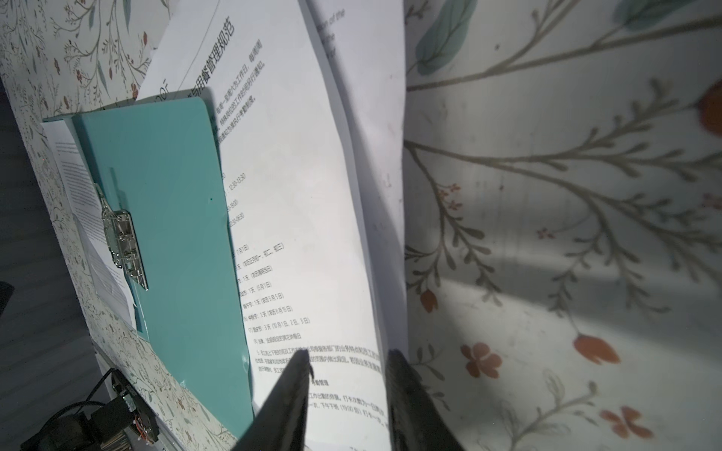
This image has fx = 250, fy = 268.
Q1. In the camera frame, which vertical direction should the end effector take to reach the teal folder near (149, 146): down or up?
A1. up

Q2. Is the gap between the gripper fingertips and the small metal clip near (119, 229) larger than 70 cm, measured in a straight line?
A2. no

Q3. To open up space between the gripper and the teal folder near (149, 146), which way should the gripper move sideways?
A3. right

